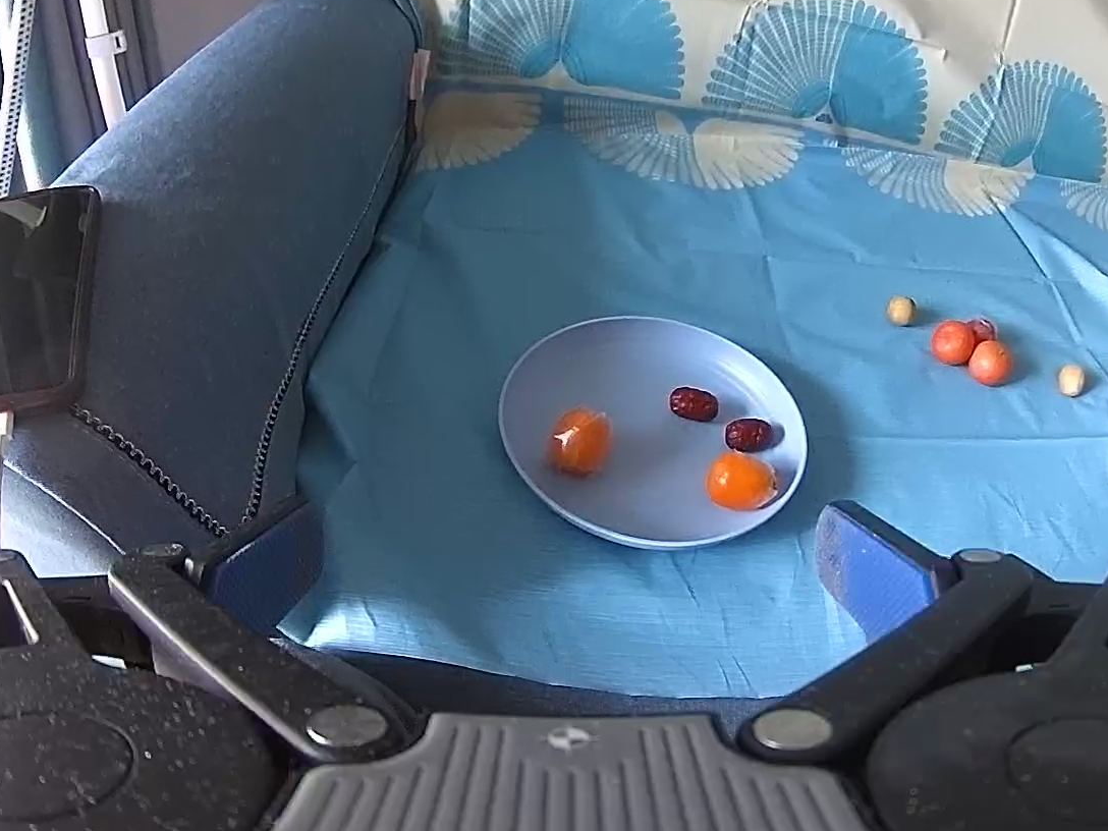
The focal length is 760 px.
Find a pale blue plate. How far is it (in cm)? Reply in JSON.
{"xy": [567, 356], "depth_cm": 51.9}
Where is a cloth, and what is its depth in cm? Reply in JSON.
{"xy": [700, 255], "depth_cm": 66.1}
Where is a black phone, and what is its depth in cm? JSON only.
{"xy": [19, 302], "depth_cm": 28.9}
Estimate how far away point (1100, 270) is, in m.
0.68
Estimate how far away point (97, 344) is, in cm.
30.0
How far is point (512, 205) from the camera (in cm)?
69.7
